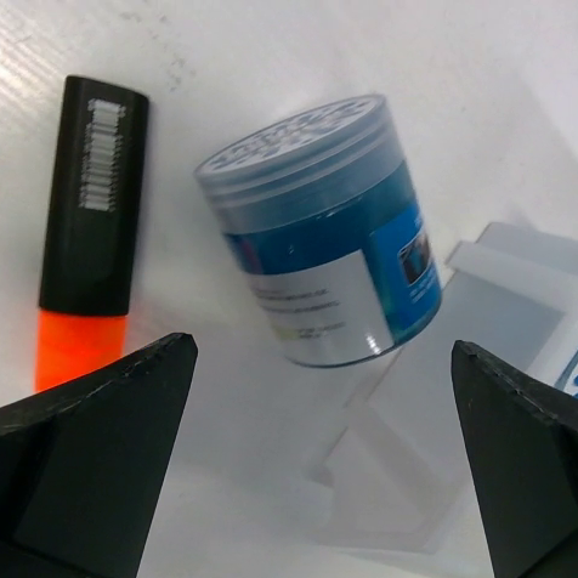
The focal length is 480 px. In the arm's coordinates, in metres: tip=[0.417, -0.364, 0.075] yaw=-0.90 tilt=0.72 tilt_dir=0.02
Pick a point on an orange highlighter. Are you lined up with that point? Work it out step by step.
Orange highlighter: at (91, 231)
Where the gripper would land if it went straight down: (319, 349)
Gap right in the picture ~ -0.057 m
Gap up in the picture ~ 0.035 m
Picture right, in the arm's axes = (cos(yaw), sin(yaw)) = (cos(-0.90), sin(-0.90)) = (0.622, -0.783)
Picture up, in the arm's axes = (-sin(yaw), cos(yaw)) = (0.783, 0.622)
Move = gap right * picture right + gap up * picture up = -0.057 * (0.622, -0.783) + 0.035 * (0.783, 0.622) = (-0.008, 0.066) m
Target = tip + move = (0.417, -0.364) + (-0.008, 0.066) = (0.409, -0.298) m
Distance to move = sqrt((-0.008)**2 + 0.066**2) = 0.066 m
Lined up (within 0.02 m)? 0.066 >= 0.02, so no
